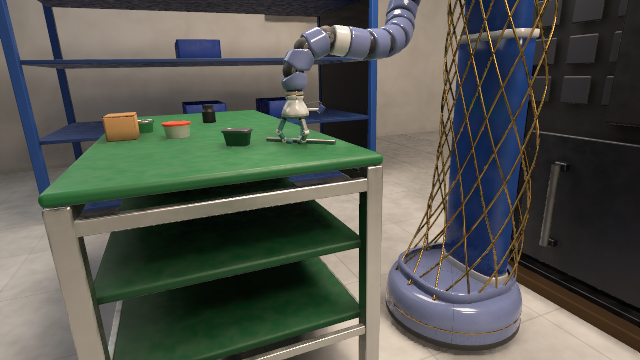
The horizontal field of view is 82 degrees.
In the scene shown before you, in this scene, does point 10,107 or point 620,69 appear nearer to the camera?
point 620,69

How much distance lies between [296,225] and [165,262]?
1.433ft

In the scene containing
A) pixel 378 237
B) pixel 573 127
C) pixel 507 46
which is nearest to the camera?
pixel 378 237

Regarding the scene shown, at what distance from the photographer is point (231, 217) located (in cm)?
137.6

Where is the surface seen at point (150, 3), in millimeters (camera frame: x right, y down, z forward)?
(-1645, -1713, 3560)

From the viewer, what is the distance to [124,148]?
125.9 centimetres

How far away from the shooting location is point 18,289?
1.99 metres

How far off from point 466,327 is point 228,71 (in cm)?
476.1

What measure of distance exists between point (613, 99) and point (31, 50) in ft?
18.20

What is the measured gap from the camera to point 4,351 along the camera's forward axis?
153.1 centimetres

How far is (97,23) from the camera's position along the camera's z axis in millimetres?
4520

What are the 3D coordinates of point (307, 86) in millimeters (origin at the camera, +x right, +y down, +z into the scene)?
(-196, -1463, 5741)

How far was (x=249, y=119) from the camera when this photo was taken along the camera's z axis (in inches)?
78.91

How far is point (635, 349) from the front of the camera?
56.69 inches

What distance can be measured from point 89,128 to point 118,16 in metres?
2.00

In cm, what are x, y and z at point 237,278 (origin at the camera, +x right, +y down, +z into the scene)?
(-32.6, 39.0, 145.1)

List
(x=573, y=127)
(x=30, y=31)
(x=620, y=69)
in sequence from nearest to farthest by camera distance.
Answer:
(x=620, y=69), (x=573, y=127), (x=30, y=31)

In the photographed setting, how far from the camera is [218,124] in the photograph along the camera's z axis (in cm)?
182.9

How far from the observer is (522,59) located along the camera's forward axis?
4.127ft

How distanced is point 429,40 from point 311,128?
2.62m

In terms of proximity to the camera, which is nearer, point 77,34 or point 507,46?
point 507,46

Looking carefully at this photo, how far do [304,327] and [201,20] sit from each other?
485.6 centimetres

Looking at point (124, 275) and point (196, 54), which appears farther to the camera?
point (196, 54)
